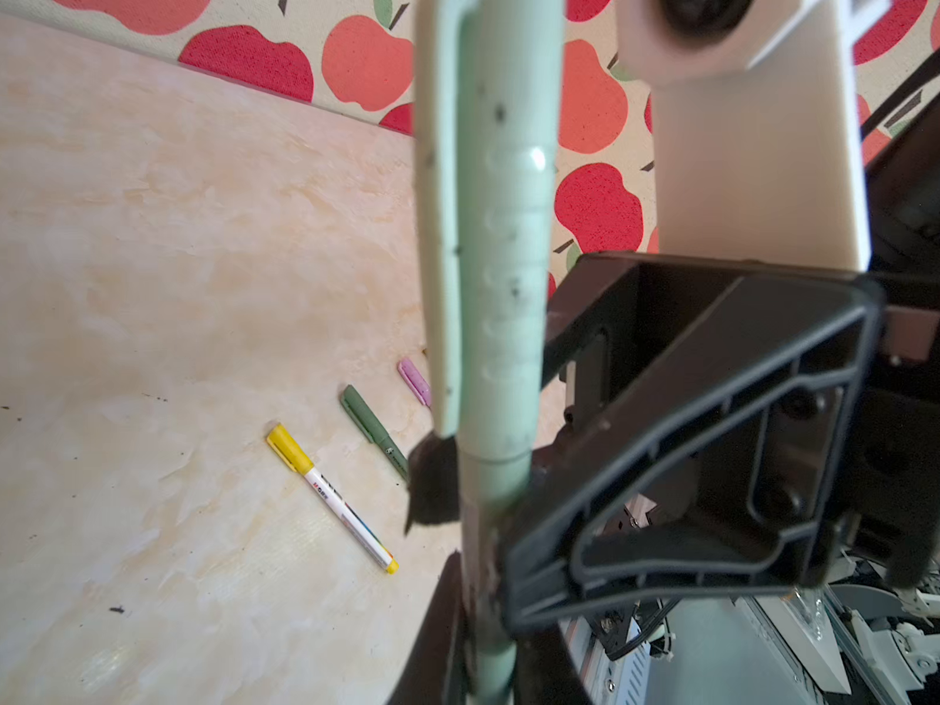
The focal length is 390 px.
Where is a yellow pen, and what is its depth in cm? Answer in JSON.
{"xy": [279, 439], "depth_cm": 30.1}
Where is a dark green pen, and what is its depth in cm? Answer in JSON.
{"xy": [353, 402], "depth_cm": 36.3}
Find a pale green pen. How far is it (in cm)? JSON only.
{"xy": [506, 116], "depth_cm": 4.2}
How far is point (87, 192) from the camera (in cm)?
30.8
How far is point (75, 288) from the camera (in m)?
0.270
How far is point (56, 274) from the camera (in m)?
0.266
